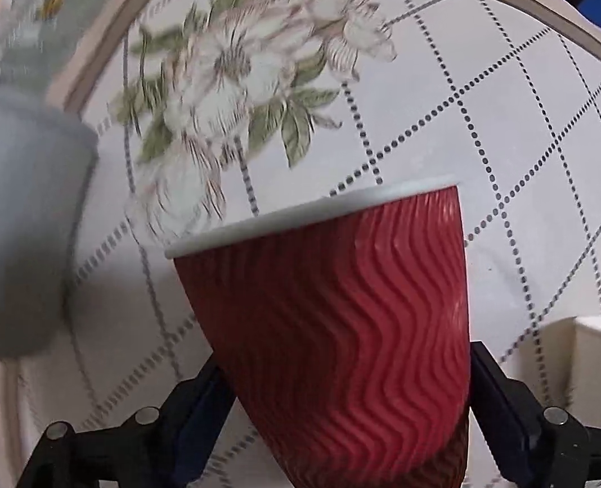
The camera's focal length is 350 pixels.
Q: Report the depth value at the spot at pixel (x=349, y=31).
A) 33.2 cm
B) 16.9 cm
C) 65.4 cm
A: B
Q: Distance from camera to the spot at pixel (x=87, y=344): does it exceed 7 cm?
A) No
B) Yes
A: B
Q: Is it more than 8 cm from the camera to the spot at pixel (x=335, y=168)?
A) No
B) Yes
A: B
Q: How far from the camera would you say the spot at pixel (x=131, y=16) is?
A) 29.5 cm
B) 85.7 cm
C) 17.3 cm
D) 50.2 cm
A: C
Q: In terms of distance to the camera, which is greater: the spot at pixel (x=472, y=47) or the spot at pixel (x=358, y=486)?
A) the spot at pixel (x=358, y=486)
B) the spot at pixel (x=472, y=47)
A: B
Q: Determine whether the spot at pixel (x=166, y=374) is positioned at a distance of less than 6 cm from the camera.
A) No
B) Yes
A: A
